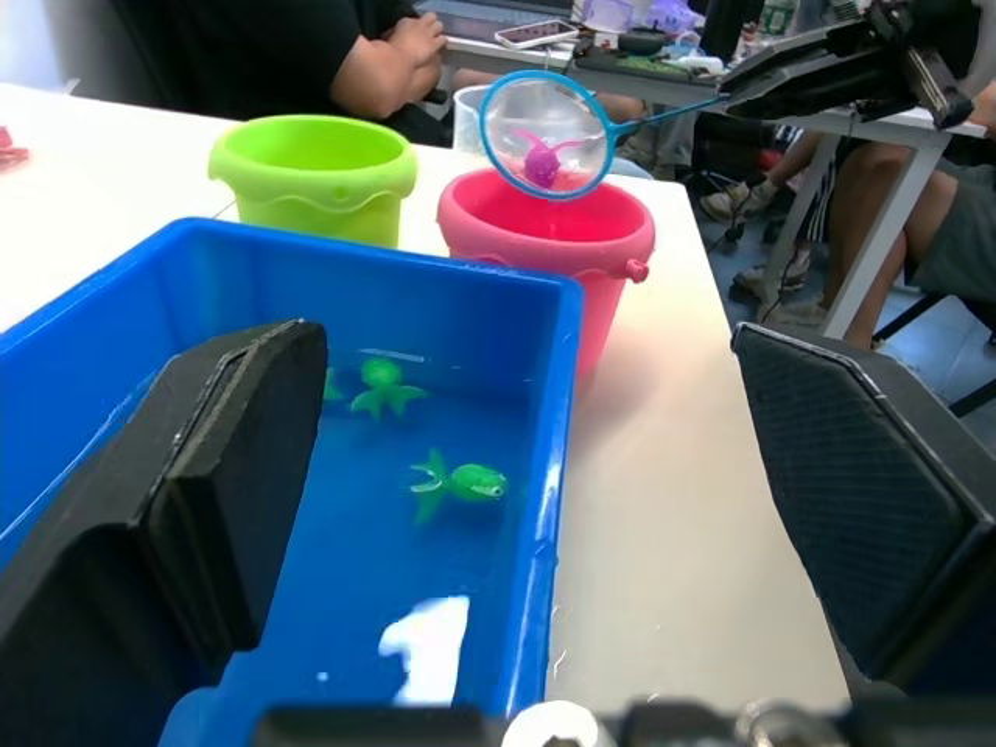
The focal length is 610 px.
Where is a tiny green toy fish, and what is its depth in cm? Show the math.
Position in the image: (475, 483)
Edges: (412, 491), (488, 467)
Size in the image = sqrt((488 - 412)^2 + (491 - 467)^2) = 80 px
Real size: about 3.3 cm
Distance = focal length * real size / size in the image = 610 * 3.3 / 80 = 25.2 cm
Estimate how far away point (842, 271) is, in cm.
136.4
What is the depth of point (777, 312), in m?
1.62
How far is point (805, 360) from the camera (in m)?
0.08
